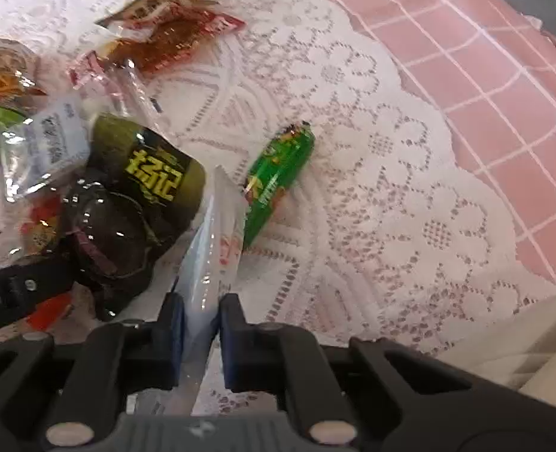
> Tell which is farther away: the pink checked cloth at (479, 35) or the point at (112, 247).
the pink checked cloth at (479, 35)
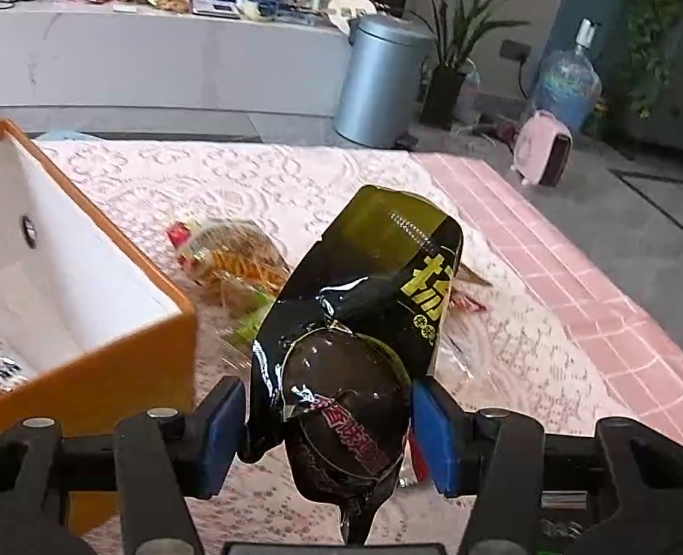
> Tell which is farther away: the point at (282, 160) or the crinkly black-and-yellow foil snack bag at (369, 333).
the point at (282, 160)
